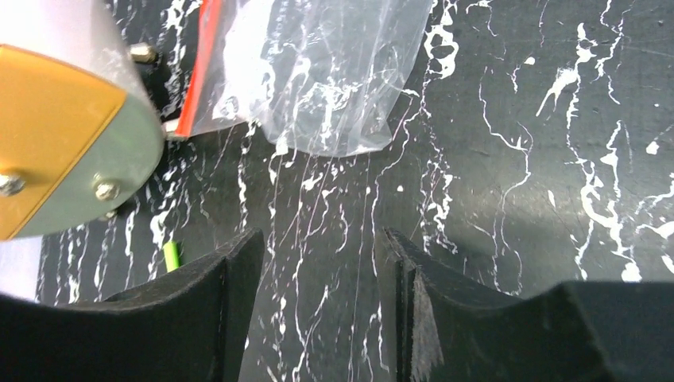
- I'd like the distance from the camera to the point at x=656, y=197.
- 19.9 centimetres
- In three-dimensional space, how far apart are the point at x=656, y=197 and the point at x=101, y=208?
- 48.0 centimetres
- Looking at this photo, what's the depth of the point at x=648, y=179?
- 20.2 centimetres
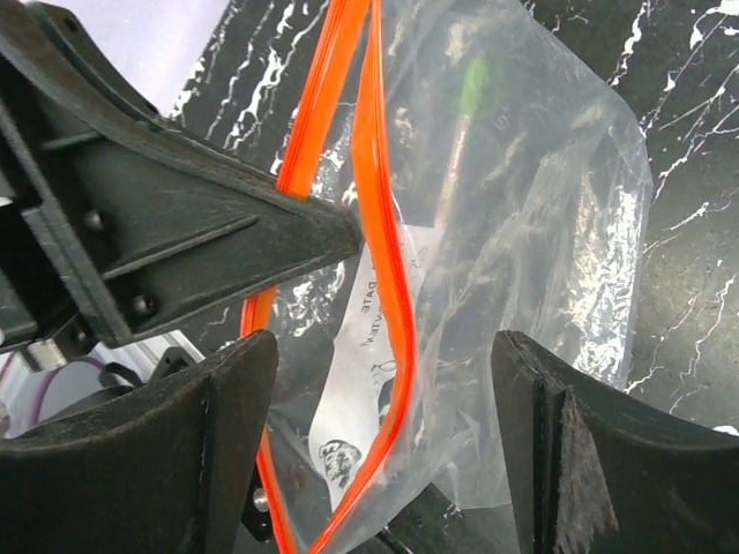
- I'd like the distance from the camera to the point at x=139, y=426.
- 7.8 centimetres
- In three-dimensional space, how far apart are the point at x=610, y=283 and the point at x=139, y=426?
- 31.9 centimetres
- Looking at this photo, what's the depth of the point at x=17, y=147?
- 13.9 centimetres
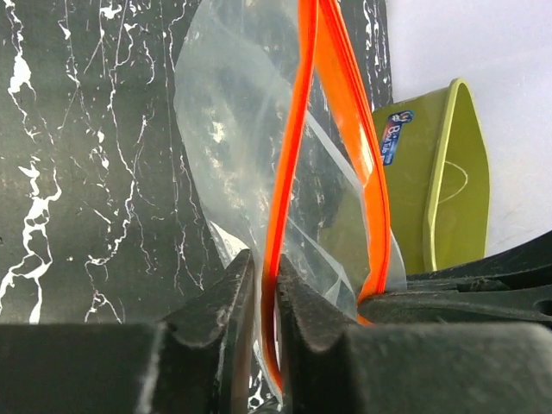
- I'd like the distance from the camera to the point at x=13, y=266.
- 25.0 centimetres
- In three-dimensional space, how far apart are the point at x=494, y=48 and the point at x=44, y=119?
- 80.2 centimetres
- Looking at this photo, what's the depth of the point at x=195, y=317?
- 8.0 centimetres
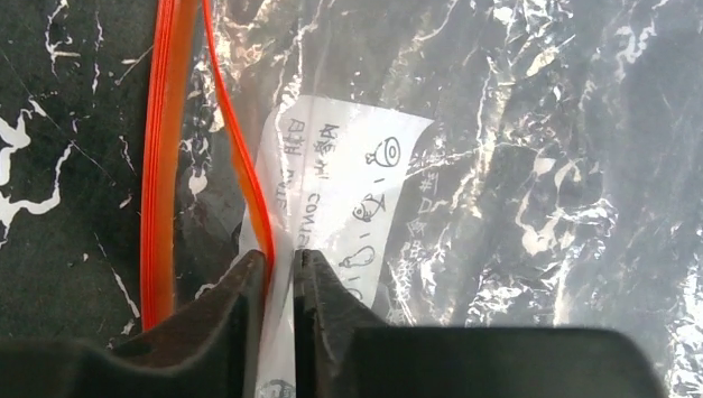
- I'd like the distance from the camera to the point at x=656, y=116.
- 20.8 centimetres
- In three-dimensional space, how far apart are the point at x=204, y=353 and the point at x=656, y=116?
- 21.0 centimetres
- Looking at this photo, what's the depth of the point at x=644, y=53?
- 20.1 centimetres
